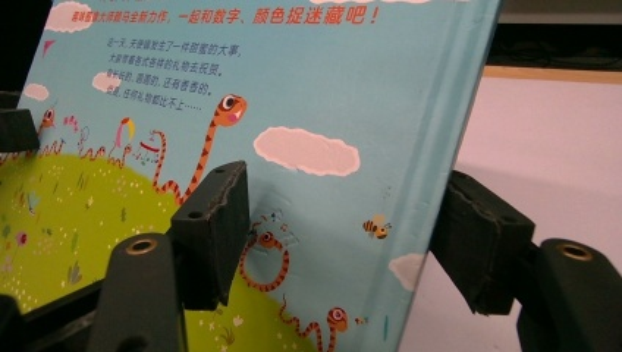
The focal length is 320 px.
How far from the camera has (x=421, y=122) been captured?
86 millimetres

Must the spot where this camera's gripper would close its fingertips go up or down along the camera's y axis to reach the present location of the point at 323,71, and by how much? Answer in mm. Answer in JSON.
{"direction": "up", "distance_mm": 42}

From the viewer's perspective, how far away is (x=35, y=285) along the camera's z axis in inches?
7.39

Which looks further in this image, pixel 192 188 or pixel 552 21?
pixel 552 21

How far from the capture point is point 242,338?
10.0 centimetres

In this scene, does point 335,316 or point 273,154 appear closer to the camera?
point 335,316

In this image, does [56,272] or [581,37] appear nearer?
[56,272]

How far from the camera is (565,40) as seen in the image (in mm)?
1711

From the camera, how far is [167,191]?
15.0cm

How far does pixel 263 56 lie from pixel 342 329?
4.08 inches

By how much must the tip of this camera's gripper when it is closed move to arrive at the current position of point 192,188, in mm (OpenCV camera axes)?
(-60, -1, 26)

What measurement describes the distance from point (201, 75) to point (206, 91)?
11 mm

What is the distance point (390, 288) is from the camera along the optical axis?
0.273 ft

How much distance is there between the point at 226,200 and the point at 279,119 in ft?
0.148

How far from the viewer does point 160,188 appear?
154 millimetres

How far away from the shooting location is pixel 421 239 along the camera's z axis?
8.2 centimetres

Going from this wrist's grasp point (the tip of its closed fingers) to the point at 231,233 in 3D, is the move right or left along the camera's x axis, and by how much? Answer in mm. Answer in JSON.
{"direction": "left", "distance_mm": 30}

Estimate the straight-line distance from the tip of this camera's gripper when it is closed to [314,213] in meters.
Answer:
0.018

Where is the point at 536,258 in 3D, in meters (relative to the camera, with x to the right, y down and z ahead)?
(0.047, 0.017, 0.066)

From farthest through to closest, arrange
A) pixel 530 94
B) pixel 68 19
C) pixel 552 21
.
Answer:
pixel 552 21, pixel 530 94, pixel 68 19

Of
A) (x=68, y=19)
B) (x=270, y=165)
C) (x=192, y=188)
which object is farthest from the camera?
(x=68, y=19)

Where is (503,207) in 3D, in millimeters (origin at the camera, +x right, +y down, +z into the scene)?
(45, 7, 74)

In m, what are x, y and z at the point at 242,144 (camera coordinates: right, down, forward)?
(-0.026, -0.012, 0.125)

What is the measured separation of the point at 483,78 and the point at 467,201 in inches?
14.93

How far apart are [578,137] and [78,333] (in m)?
0.374

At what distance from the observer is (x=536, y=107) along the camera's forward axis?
0.331 meters

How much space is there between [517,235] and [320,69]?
7.5 cm
